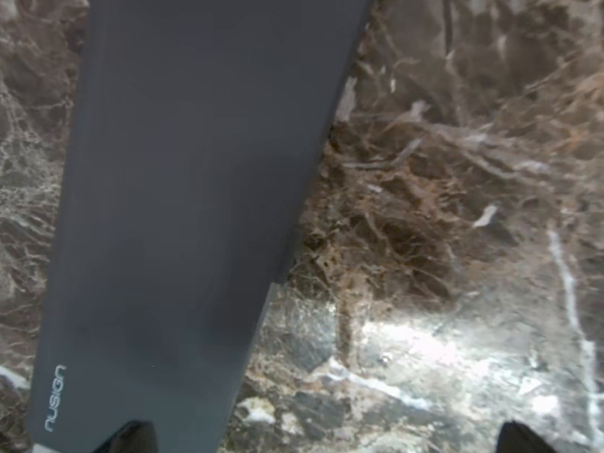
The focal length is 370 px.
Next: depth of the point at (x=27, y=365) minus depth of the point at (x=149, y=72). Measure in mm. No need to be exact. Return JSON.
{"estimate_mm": 67}
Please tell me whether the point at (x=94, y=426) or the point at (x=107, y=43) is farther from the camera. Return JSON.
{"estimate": "point at (x=94, y=426)"}
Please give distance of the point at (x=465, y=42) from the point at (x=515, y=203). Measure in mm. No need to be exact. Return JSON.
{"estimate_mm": 49}
